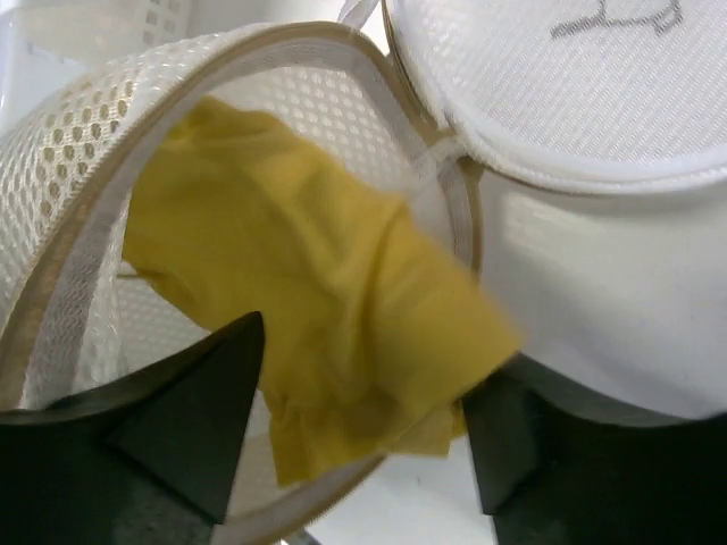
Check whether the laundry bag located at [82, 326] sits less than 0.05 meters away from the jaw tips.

No

